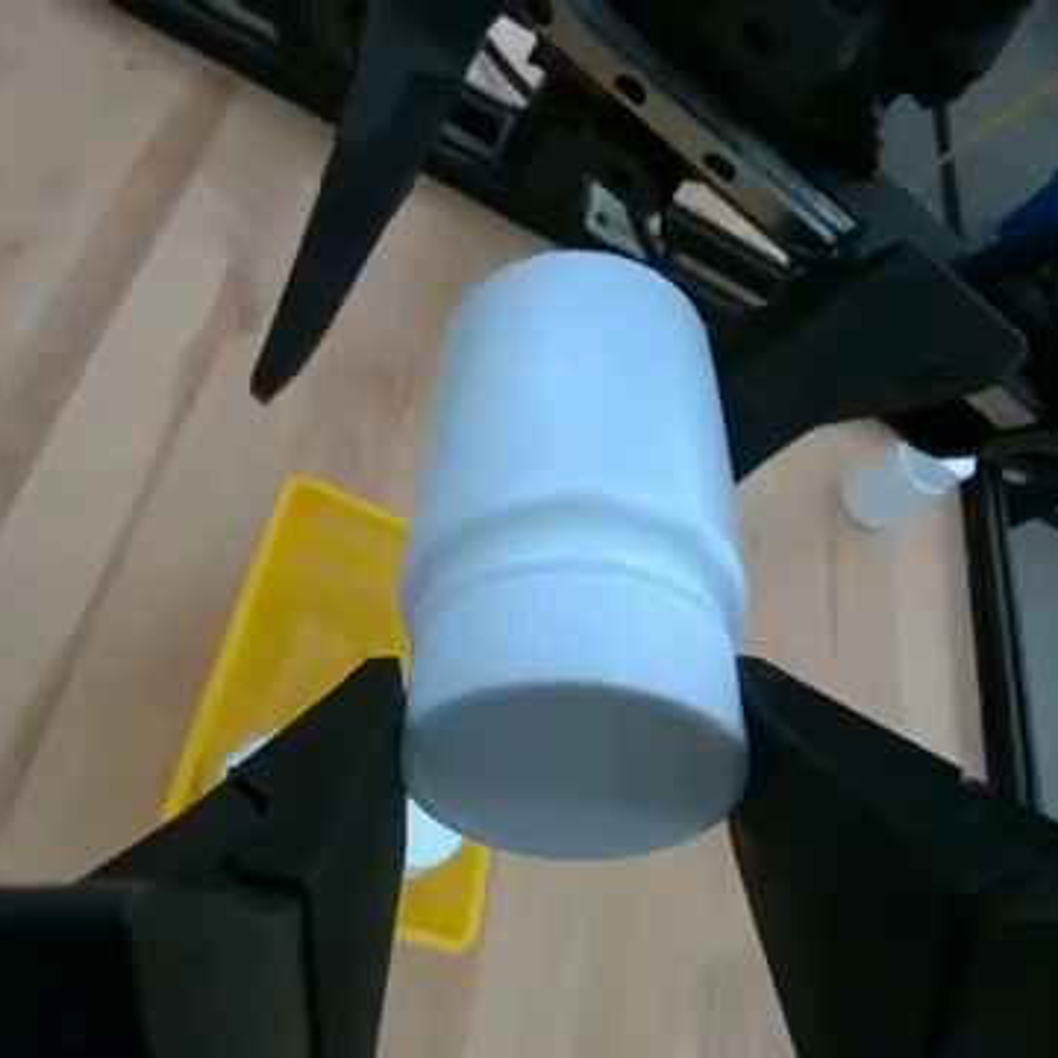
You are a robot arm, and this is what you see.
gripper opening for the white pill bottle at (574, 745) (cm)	3.5
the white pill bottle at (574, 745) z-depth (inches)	3.5
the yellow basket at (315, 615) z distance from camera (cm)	40.9
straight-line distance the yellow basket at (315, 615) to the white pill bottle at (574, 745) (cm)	32.9
